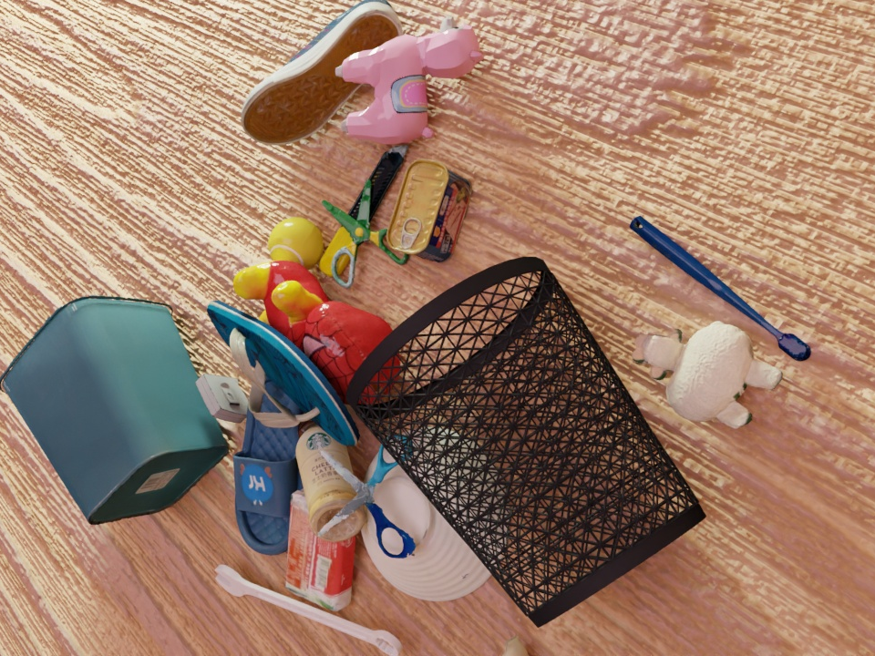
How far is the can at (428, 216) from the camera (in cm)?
88.3
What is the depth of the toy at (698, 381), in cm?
70.4
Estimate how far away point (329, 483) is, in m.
0.856
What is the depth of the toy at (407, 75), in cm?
91.2
